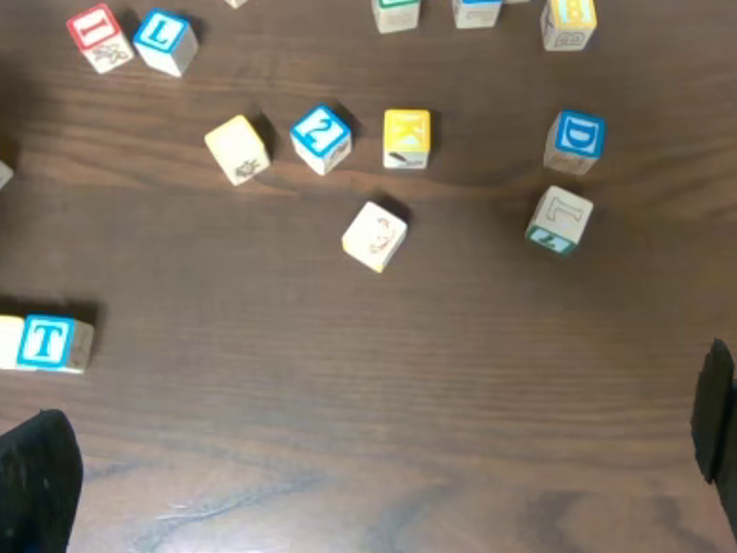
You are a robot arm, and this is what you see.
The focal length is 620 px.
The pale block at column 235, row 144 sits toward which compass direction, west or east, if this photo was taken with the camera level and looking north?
west
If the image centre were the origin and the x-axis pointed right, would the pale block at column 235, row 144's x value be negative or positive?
negative
